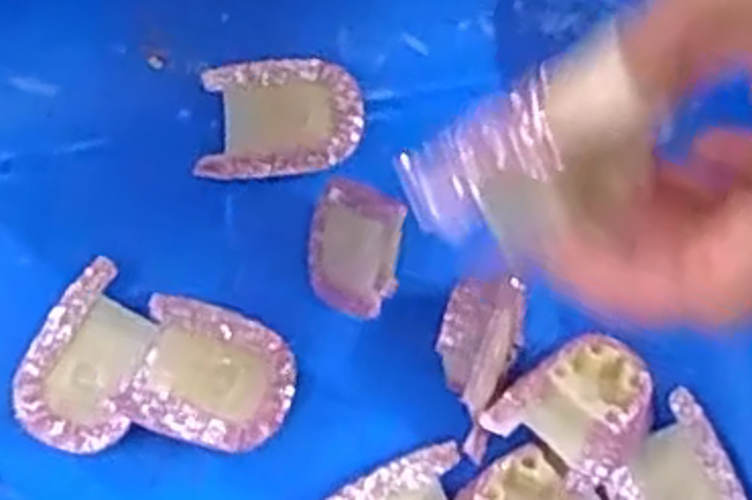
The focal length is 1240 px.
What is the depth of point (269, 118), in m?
0.42
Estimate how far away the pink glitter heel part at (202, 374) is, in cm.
39.9
